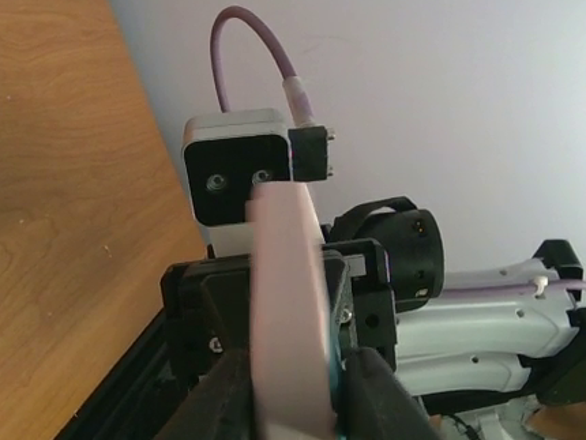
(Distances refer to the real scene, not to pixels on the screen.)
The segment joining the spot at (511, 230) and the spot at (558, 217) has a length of 6.3 cm.
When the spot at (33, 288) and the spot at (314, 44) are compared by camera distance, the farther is the spot at (314, 44).
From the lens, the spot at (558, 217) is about 72.6 cm away.
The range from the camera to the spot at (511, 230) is 74.1 cm.
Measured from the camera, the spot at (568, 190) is 71.0 cm away.
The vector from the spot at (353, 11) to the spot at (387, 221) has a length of 45.1 cm.
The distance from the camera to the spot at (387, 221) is 31.8 cm.
